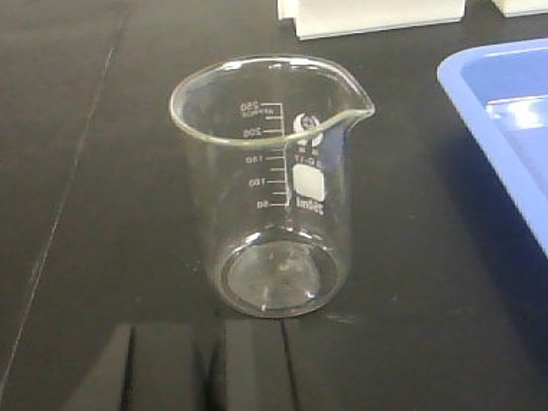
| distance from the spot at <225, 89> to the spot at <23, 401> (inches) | 6 |
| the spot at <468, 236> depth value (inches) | 14 |
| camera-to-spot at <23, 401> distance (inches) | 11 |
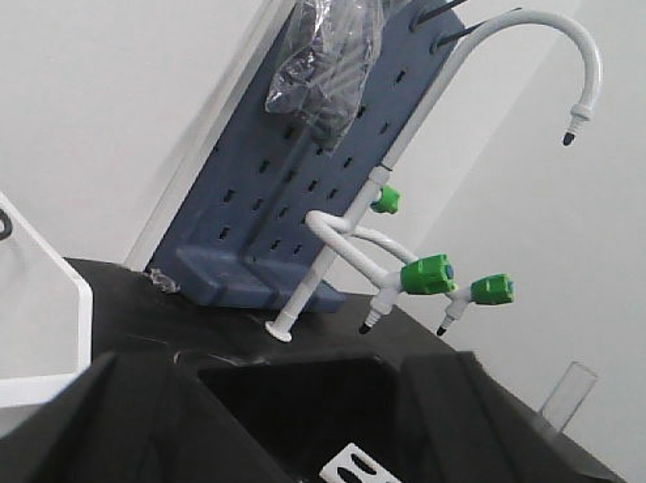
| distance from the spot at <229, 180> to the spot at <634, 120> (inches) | 37 |
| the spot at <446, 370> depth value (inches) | 4 |
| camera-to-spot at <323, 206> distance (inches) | 42 |
